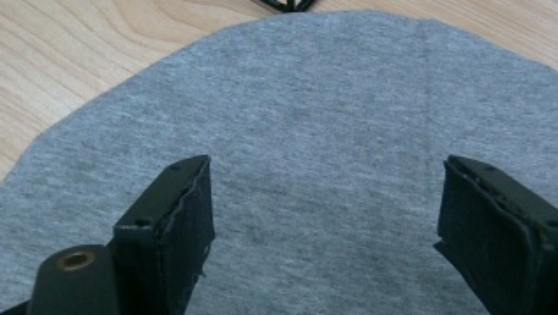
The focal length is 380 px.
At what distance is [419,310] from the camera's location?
0.113 m

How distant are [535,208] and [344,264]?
62 mm

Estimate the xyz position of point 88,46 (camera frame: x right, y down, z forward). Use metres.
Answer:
(-0.075, -0.044, 0.153)

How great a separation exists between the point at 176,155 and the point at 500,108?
11.9 centimetres

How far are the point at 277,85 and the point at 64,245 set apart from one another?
8.8 cm

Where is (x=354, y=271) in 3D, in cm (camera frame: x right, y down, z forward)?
(2.3, 3.5, 11.7)

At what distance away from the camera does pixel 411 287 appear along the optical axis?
0.379 feet

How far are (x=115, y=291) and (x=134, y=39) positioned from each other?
123mm

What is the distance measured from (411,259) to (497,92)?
74mm

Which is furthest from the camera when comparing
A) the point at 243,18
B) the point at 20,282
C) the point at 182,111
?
the point at 243,18

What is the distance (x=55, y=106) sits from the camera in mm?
142

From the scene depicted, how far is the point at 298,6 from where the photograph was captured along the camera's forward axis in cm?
16.3

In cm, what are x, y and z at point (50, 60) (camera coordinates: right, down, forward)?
(-8.8, -3.7, 15.0)

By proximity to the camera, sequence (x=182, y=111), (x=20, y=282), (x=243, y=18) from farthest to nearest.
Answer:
(x=243, y=18), (x=182, y=111), (x=20, y=282)

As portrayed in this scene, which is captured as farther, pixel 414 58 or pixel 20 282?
pixel 414 58

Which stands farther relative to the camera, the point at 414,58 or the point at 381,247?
the point at 414,58

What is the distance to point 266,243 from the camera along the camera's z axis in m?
0.121

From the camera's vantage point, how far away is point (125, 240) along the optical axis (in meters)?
0.064

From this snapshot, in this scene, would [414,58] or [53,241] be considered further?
[414,58]

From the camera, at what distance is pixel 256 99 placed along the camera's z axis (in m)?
0.142

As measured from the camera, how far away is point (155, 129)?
5.37 inches

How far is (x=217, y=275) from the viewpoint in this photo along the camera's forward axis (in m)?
0.117
